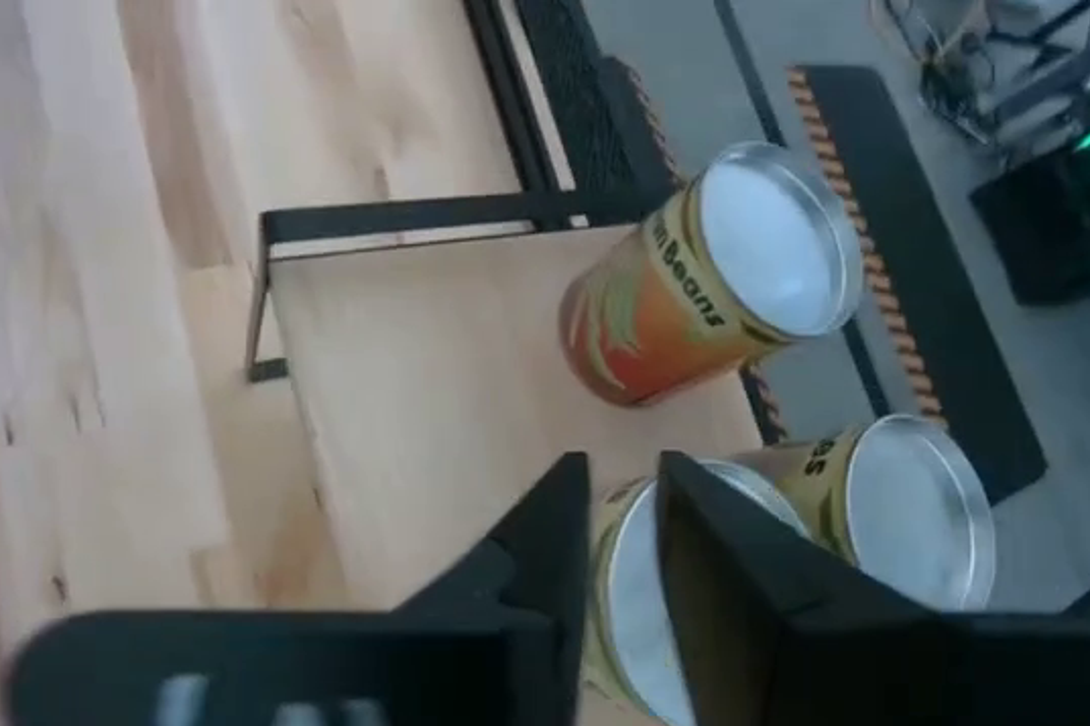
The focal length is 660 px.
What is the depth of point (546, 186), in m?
0.462
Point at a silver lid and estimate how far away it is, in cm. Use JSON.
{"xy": [920, 517], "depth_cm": 21.4}
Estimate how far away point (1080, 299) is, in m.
2.146
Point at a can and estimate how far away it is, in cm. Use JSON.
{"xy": [729, 281], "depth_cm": 19.9}
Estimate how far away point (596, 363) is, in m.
0.262
